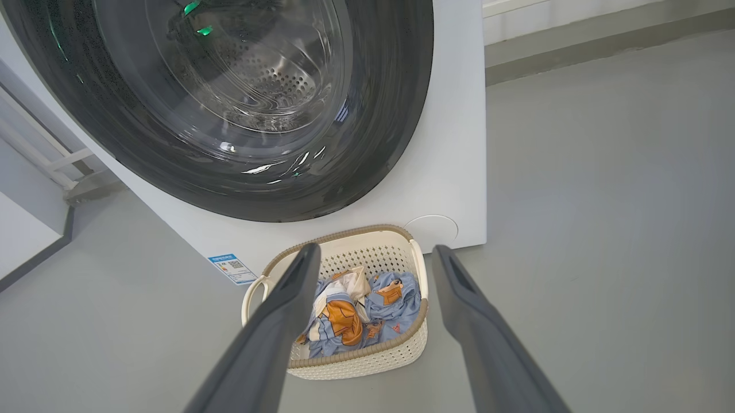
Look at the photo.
Input: Depth reading at the surface at (301, 209) in centimetres? Round it. Digits only.
Output: 43
Input: Depth reading at the surface at (474, 221) in centimetres? Round it. Digits only.
Output: 49
Input: Depth reading at the surface at (690, 163) in centimetres? Round it. Digits only.
Output: 52
Input: Depth reading at the surface at (656, 264) in centimetres? Round it. Digits only.
Output: 42
Input: Depth reading at the surface at (688, 291) in centimetres? Round it. Digits only.
Output: 38
Input: Depth reading at the surface at (343, 237) in centimetres? Round it. Digits only.
Output: 51
